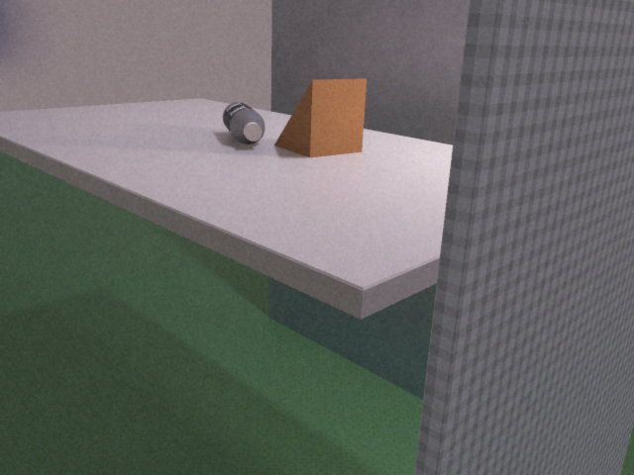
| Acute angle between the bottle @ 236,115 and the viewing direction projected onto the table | 17° |
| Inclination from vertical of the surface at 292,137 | 0° |
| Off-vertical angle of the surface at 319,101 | 0° |
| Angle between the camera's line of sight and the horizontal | 20° |
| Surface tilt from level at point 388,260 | 0° |
